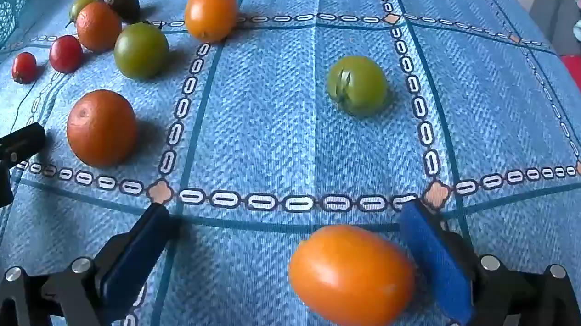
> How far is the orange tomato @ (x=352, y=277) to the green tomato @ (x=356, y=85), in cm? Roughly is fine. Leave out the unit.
8
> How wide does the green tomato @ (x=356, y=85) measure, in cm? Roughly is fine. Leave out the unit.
3
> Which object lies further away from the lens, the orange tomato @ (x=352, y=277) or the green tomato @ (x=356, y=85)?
green tomato
